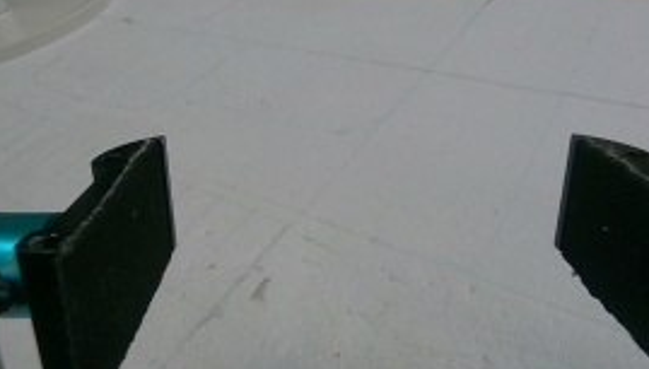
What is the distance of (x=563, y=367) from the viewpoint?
0.509 feet

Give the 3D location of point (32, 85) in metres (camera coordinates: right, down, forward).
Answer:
(-0.208, -0.071, 0.363)

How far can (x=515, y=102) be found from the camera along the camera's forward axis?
0.26 meters

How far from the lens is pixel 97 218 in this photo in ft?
0.24

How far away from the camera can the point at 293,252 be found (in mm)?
205

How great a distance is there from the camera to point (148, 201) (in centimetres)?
9.2

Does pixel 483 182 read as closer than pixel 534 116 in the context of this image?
Yes

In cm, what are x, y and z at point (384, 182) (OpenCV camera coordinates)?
(2.6, -0.1, 22.7)

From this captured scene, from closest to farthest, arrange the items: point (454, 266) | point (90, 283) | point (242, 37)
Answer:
point (90, 283) → point (454, 266) → point (242, 37)

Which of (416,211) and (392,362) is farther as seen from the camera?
(416,211)

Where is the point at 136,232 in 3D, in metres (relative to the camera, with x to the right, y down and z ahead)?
(-0.031, 0.008, 0.087)

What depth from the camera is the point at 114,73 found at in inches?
13.98

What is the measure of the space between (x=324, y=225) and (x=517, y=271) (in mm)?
73

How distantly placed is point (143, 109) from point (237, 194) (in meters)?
0.11

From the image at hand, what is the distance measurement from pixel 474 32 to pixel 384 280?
196mm

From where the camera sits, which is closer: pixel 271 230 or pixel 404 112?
pixel 271 230

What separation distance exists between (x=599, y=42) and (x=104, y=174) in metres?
0.29

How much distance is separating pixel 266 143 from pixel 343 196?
0.195 ft

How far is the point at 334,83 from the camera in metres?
0.30

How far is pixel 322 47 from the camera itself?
1.104 feet

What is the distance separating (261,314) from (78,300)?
12.0cm

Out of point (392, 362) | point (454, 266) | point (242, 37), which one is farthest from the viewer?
point (242, 37)

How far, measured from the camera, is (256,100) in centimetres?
29.8
